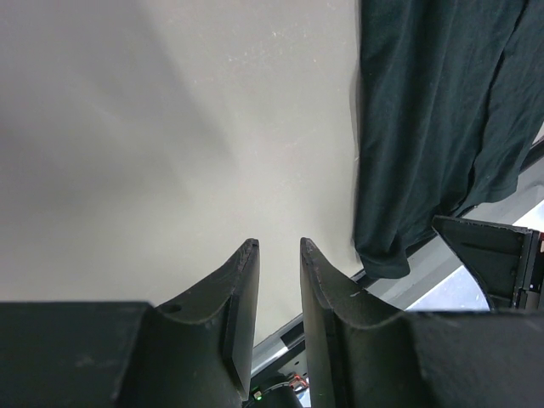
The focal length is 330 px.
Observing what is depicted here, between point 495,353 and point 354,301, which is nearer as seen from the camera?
point 495,353

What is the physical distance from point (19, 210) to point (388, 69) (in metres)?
0.197

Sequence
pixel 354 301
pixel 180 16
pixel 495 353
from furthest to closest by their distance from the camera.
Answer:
pixel 180 16, pixel 354 301, pixel 495 353

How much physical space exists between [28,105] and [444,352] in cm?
15.1

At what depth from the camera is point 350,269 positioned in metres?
0.326

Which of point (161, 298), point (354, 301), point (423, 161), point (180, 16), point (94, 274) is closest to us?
point (354, 301)

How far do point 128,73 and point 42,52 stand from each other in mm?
29

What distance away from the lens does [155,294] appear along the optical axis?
0.690 feet

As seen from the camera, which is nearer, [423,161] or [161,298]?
[161,298]

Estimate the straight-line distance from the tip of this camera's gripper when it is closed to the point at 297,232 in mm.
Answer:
101

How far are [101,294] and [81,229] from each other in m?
0.049

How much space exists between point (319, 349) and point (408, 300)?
429 millimetres

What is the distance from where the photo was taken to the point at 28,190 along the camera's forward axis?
0.457 feet

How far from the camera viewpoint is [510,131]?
329 millimetres

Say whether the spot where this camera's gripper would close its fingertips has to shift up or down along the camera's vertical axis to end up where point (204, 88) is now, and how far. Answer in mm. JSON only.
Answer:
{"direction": "up", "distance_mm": 73}

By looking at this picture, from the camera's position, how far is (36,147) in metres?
0.132

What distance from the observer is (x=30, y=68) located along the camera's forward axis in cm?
11.7

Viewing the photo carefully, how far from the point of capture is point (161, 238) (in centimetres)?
18.9

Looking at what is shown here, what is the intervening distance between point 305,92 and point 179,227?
104 millimetres

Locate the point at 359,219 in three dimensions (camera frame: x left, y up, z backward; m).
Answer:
(-0.068, -0.012, -0.272)

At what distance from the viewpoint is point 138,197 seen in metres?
0.167

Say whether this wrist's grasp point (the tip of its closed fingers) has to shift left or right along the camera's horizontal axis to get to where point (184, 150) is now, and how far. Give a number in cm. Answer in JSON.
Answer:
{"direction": "left", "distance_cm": 4.7}

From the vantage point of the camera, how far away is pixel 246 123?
0.175 m

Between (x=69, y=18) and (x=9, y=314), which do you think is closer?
(x=9, y=314)

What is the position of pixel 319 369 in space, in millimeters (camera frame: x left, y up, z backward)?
(-8, -32, -64)

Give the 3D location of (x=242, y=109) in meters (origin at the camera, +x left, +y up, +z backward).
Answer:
(0.017, 0.049, -0.169)

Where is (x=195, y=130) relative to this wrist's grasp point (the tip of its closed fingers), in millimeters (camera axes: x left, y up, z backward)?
(41, 55, -13)
